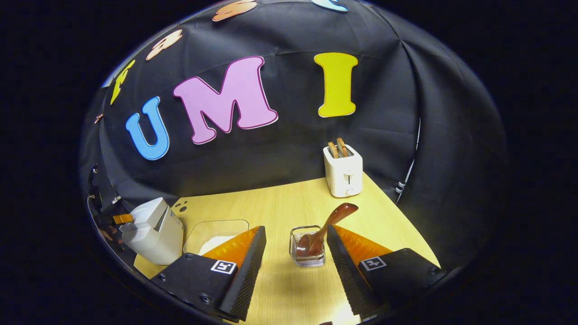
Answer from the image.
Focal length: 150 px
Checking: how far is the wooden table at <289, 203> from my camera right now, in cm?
Around 55.5 centimetres.
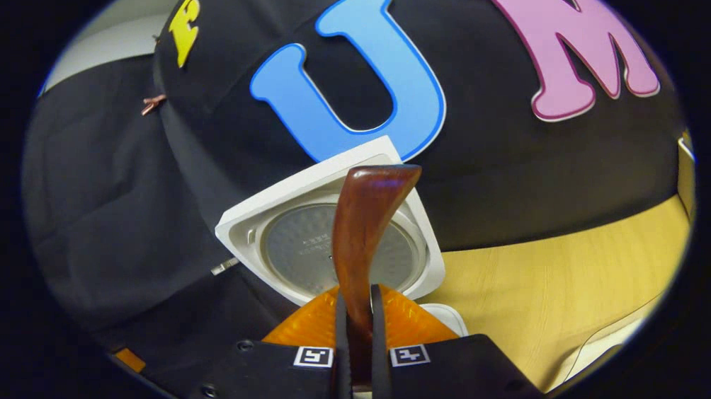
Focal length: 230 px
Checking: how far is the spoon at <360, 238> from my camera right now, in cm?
Around 8.7 centimetres.
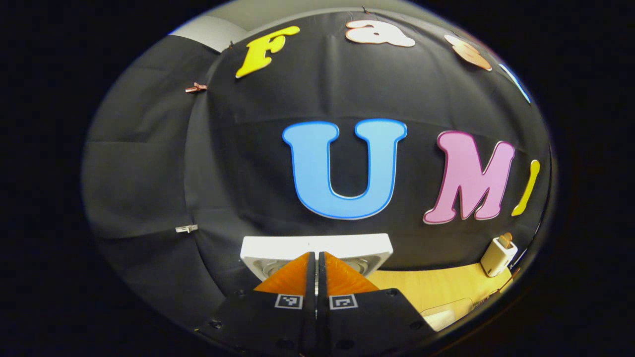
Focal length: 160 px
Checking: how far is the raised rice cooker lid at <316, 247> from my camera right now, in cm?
Around 16.5 centimetres.
